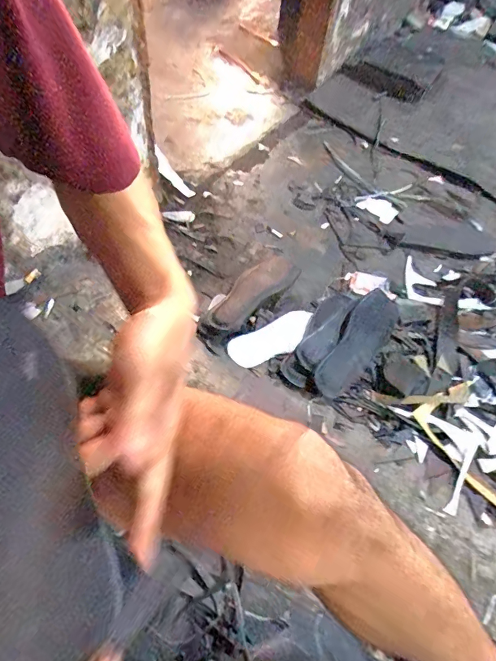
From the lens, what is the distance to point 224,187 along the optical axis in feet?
3.528

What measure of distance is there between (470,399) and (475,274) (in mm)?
329

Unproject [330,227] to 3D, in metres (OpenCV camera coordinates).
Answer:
(0.199, -0.250, 1.023)

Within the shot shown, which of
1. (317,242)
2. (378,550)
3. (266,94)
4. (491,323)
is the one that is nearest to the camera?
(378,550)

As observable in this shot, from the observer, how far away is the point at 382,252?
981 mm

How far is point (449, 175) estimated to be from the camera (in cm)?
115.1

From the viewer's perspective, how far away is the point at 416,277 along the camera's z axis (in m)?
0.945

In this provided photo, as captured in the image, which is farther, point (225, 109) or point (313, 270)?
point (225, 109)

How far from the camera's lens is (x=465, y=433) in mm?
721

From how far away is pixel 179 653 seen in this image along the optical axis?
467 mm

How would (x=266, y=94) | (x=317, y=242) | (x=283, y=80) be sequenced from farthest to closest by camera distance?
(x=283, y=80), (x=266, y=94), (x=317, y=242)

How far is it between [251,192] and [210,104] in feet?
1.540

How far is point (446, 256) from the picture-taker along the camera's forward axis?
0.986 metres

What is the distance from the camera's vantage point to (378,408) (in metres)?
0.744

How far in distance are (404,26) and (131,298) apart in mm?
2038

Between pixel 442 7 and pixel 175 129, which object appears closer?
pixel 175 129

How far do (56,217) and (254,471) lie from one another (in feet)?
2.224

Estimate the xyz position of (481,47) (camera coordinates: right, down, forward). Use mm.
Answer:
(938, -1138, 1700)

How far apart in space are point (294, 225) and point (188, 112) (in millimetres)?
575

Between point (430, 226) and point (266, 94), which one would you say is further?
point (266, 94)

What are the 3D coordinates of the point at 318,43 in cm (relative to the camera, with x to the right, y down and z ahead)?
(24.6, -99.7, 146.7)

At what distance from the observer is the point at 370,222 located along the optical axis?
1.024 m

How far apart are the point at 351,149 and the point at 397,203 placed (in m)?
0.256
